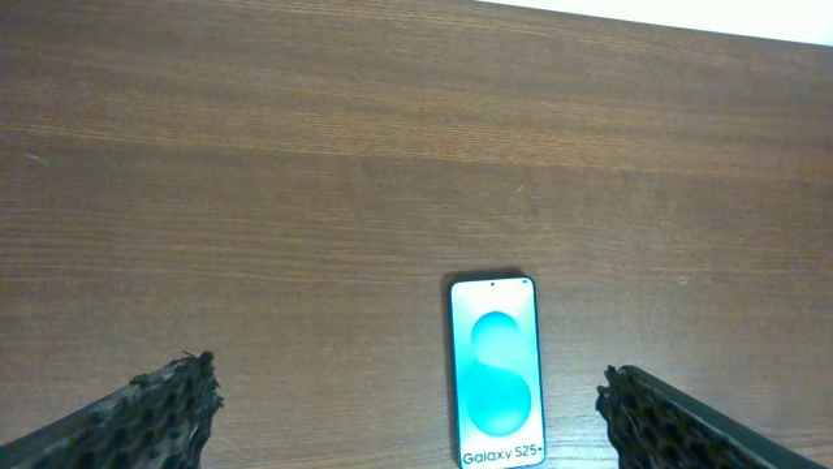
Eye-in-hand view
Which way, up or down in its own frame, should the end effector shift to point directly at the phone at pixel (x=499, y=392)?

Down.

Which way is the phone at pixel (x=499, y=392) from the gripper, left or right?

Right.

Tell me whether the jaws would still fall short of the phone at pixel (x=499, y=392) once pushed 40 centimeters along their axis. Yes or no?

No.

